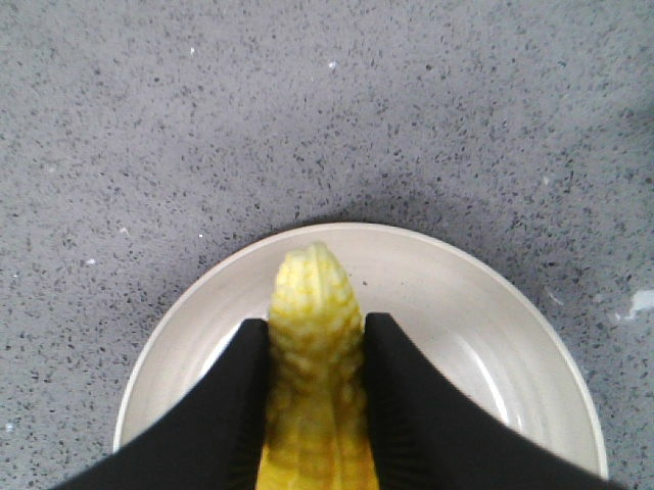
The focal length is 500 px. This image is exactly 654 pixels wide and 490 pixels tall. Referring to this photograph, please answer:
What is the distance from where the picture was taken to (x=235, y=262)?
219 mm

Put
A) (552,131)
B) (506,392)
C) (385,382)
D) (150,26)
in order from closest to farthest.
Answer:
(385,382), (506,392), (552,131), (150,26)

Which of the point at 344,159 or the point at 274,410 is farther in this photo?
the point at 344,159

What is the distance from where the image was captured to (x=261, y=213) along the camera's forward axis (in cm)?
24.9

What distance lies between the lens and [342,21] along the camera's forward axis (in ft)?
0.867

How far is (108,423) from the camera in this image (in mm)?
242

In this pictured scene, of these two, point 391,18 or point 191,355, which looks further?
point 391,18

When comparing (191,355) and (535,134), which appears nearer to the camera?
(191,355)

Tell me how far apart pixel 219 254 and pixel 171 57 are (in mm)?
111

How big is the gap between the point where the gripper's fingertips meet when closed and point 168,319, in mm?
115

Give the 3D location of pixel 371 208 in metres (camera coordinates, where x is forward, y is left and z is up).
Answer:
(0.242, -0.028, 0.008)

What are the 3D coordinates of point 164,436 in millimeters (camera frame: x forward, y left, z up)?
(70, 21, -29)

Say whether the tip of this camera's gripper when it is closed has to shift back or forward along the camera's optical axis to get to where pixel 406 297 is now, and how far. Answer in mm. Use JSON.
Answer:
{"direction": "forward", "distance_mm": 104}

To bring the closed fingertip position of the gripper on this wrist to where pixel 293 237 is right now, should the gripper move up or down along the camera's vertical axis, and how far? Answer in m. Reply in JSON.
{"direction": "up", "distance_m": 0.025}

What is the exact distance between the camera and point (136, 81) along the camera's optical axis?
271mm

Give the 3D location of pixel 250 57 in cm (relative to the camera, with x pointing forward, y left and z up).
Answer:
(26.6, 3.3, 8.8)

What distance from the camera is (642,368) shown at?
0.735 ft

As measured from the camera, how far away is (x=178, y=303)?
218 millimetres

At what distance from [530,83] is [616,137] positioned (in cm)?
4.7

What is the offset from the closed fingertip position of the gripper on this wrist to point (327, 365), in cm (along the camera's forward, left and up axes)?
(-0.8, -0.3, -0.1)

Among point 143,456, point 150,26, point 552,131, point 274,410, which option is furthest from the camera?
point 150,26

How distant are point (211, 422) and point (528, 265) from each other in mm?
196

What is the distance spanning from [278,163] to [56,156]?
11.9 cm

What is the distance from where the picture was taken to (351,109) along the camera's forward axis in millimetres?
254

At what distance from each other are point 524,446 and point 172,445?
1.85 inches

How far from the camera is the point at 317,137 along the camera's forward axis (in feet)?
0.829

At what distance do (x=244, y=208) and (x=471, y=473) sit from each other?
201 mm
